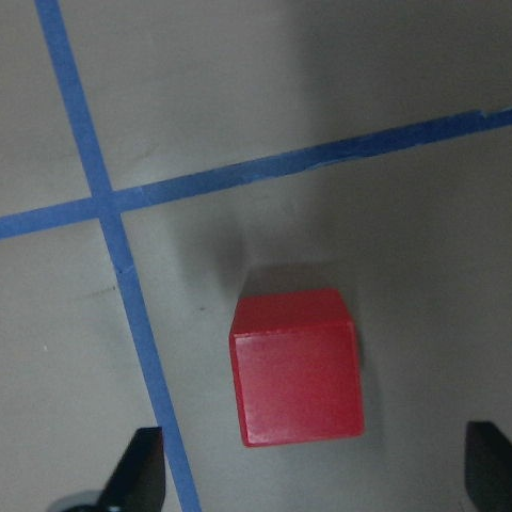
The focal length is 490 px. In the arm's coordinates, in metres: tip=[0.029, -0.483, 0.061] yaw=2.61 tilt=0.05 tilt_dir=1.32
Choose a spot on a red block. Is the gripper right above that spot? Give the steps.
Red block: pixel (292, 340)
Spot straight below the gripper: (304, 392)
Offset right in the image ≈ -0.004 m
Offset up in the image ≈ 0.021 m
Image right, in the arm's axes = (cos(yaw), sin(yaw)) = (cos(2.61), sin(2.61)) = (-0.862, 0.507)
Image up, in the arm's axes = (-sin(yaw), cos(yaw)) = (-0.507, -0.862)
Move = offset right × image right + offset up × image up = -0.004 × (-0.862, 0.507) + 0.021 × (-0.507, -0.862) = (-0.007, -0.020) m
Target = tip + move = (0.029, -0.483) + (-0.007, -0.020) = (0.022, -0.503) m
Distance to move = √((-0.007)² + (-0.020)²) = 0.021 m
Lined up (within 0.02 m)? 0.021 ≥ 0.02, so no
